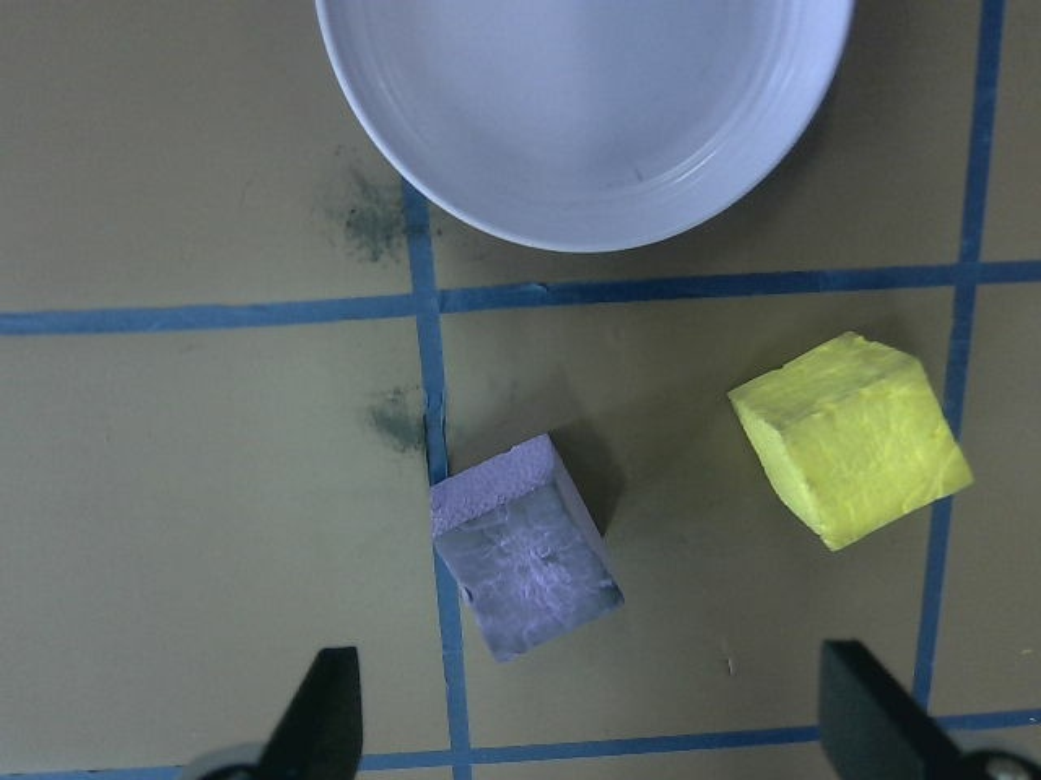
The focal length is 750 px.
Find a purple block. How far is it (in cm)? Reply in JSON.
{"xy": [524, 546], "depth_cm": 29.5}
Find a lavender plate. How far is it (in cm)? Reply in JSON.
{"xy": [586, 116], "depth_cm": 30.7}
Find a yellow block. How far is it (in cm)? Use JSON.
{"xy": [849, 437], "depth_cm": 28.8}
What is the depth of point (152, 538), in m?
0.348
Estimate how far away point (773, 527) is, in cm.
36.1
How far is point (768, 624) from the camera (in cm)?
37.5
